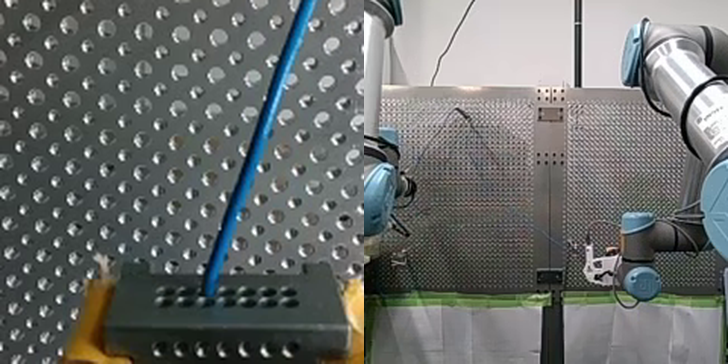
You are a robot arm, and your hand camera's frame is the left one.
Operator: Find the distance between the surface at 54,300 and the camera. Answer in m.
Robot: 0.430 metres
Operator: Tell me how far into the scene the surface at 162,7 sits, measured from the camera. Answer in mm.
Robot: 357 millimetres
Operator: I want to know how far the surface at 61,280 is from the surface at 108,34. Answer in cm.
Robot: 15.7 centimetres
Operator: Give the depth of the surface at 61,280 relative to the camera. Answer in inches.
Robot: 16.7 inches
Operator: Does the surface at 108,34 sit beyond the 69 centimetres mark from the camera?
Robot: nope
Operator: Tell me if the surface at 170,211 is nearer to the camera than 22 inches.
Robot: yep
